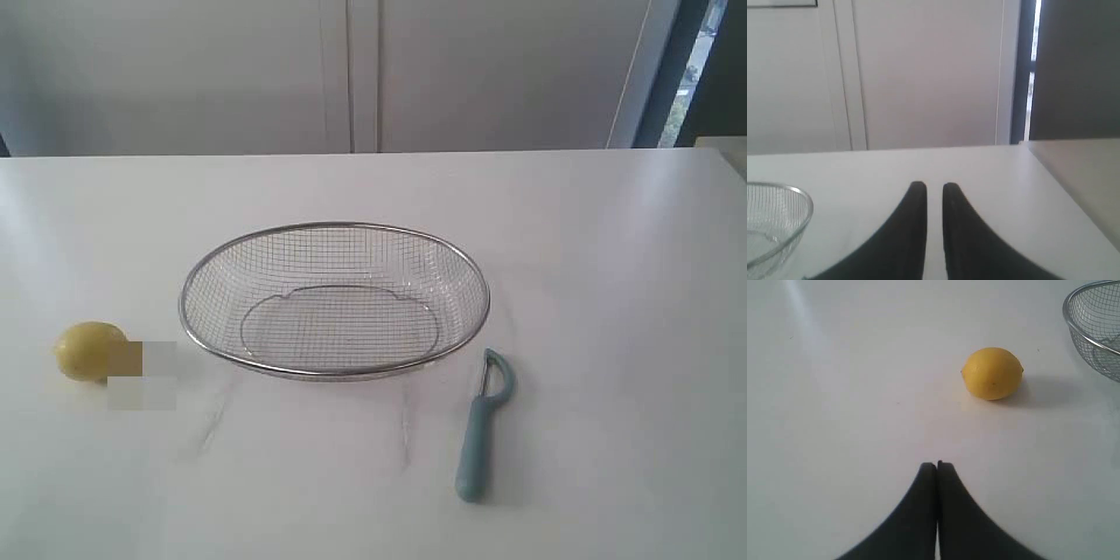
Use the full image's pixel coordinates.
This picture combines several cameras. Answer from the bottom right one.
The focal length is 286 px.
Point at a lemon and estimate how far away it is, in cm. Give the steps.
Location: (991, 373)
Edges: (966, 386), (1018, 360)
Size in the image = sqrt((1018 - 966)^2 + (386 - 360)^2) = 58 px
True size: about 5.9 cm
Depth = focal length * true size / size in the image = 286 * 5.9 / 58 = 29.1 cm
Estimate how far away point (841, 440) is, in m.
0.287
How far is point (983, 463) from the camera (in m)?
0.260
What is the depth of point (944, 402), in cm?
32.2
